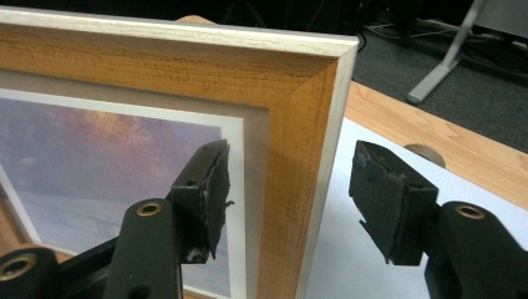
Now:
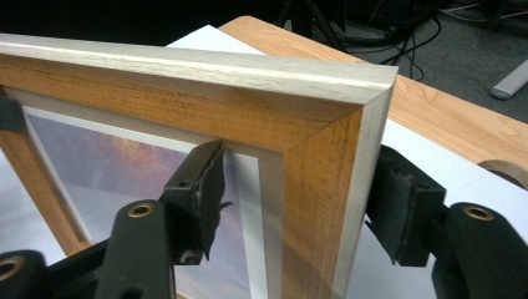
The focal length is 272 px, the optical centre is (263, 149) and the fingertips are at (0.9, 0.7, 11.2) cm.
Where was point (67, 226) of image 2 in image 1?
[6, 225]
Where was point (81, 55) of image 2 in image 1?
[69, 20]
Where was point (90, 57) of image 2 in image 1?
[80, 22]
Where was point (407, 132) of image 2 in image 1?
[348, 122]
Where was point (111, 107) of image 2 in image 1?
[92, 77]
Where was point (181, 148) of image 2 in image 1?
[166, 116]
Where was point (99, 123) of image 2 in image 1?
[69, 98]
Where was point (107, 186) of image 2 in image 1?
[71, 168]
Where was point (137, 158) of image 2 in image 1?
[114, 132]
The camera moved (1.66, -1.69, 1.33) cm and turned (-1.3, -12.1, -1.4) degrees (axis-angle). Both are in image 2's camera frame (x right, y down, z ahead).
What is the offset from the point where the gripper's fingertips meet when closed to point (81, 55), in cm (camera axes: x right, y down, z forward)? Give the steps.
In image 1: (69, 20)
Lens distortion: small
Corrected for the turn = (69, 20) rotated by (1.3, 12.1, 1.4) degrees = (147, 24)
Parallax in x = 147 - 81 = 66 px
Pixels from centre = 147 - 263 = -116 px
Depth = (focal length * move right - pixels from centre * move ahead) / parallax = (272 * 1.66 - (-116) * 1.33) / 66 = (451.52 - (-154.28)) / 66 = 605.8 / 66 = 9.2 cm
Right of the camera = (x - centre x) * depth / focal length = (81 - 263) * 9.2 / 272 = -6.2 cm
Down from the camera = (y - centre y) * depth / focal length = (55 - 149) * 9.2 / 272 = -3.2 cm
From the fingertips = (right, down, depth) - fingertips = (-6.2, -3.2, 9.2) - (0.9, 0.7, 11.2) = (-7.1, -3.9, -2.0) cm
If I closed now, would that point be between the fingertips? no
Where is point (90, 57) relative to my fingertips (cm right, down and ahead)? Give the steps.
In image 1: (80, 22)
Lens distortion: small
Corrected for the turn = (80, 22) rotated by (1.3, 12.1, 1.4) degrees = (155, 25)
Parallax in x = 155 - 90 = 65 px
Pixels from centre = 155 - 263 = -108 px
Depth = (focal length * move right - pixels from centre * move ahead) / parallax = (272 * 1.66 - (-108) * 1.33) / 65 = (451.52 - (-143.64)) / 65 = 595.16 / 65 = 9.2 cm
Right of the camera = (x - centre x) * depth / focal length = (90 - 263) * 9.2 / 272 = -5.9 cm
Down from the camera = (y - centre y) * depth / focal length = (57 - 149) * 9.2 / 272 = -3.1 cm
From the fingertips = (right, down, depth) - fingertips = (-5.9, -3.1, 9.2) - (0.9, 0.7, 11.2) = (-6.8, -3.8, -2.0) cm
If I closed now, would that point be between the fingertips? no
